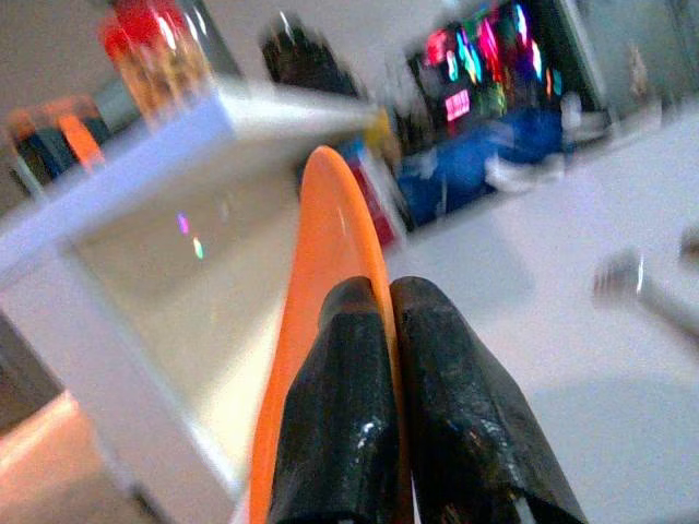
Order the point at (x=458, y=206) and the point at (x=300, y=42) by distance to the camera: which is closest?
point at (x=458, y=206)
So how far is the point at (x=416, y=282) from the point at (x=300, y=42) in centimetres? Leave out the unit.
114
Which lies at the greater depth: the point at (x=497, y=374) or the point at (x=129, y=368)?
point at (x=129, y=368)
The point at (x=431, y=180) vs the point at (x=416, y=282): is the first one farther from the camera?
yes
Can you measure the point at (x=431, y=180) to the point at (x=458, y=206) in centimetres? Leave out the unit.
8
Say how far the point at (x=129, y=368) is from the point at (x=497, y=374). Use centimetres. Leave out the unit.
39
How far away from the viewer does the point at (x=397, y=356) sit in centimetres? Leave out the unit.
7
